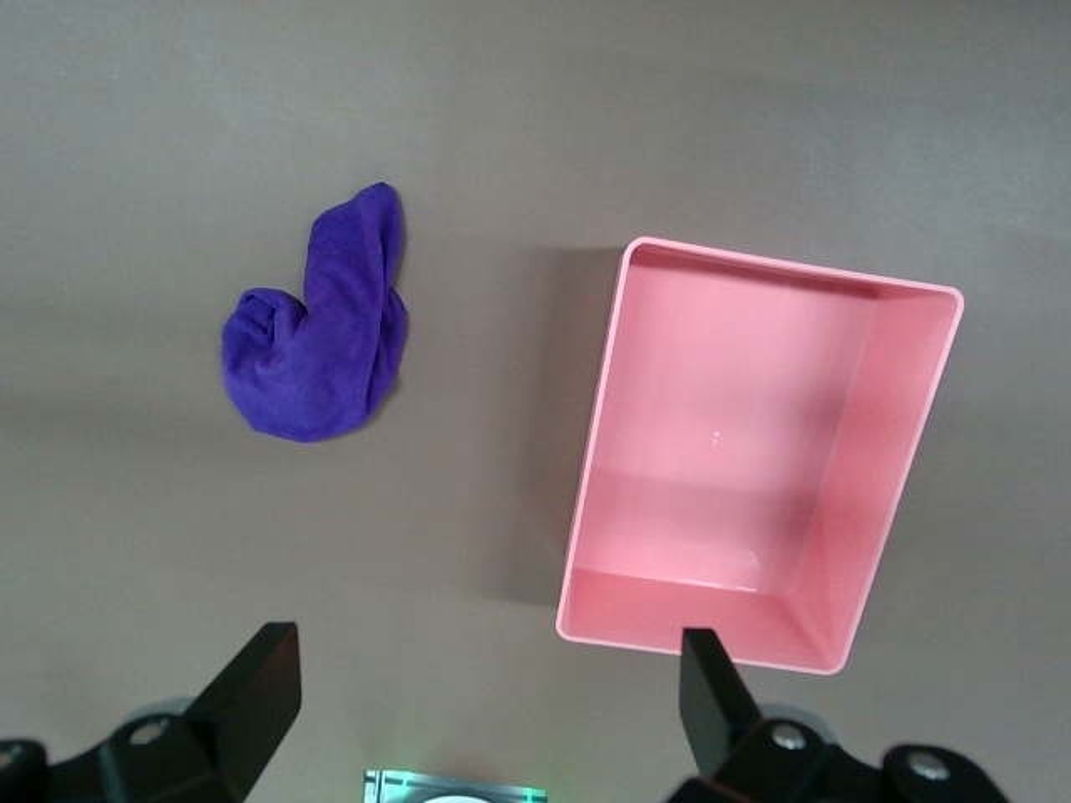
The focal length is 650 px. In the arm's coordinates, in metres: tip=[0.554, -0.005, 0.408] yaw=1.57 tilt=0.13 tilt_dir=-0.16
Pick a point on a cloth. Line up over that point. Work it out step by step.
Cloth: at (322, 328)
Where the gripper would land: (532, 356)
Gap right in the image ≈ -0.168 m
Gap up in the image ≈ 0.031 m
Image right, in the arm's axes = (cos(yaw), sin(yaw)) = (cos(1.57), sin(1.57)) = (0.001, 1.000)
Image up, in the arm's axes = (-sin(yaw), cos(yaw)) = (-1.000, 0.001)
Move = gap right · image right + gap up · image up = -0.168 · (0.001, 1.000) + 0.031 · (-1.000, 0.001) = (-0.031, -0.168) m
Target = tip + move = (0.554, -0.005) + (-0.031, -0.168) = (0.523, -0.173) m
Distance to move = √((-0.031)² + (-0.168)²) = 0.171 m
Lined up already (within 0.02 m)? 0.171 ≥ 0.02, so no
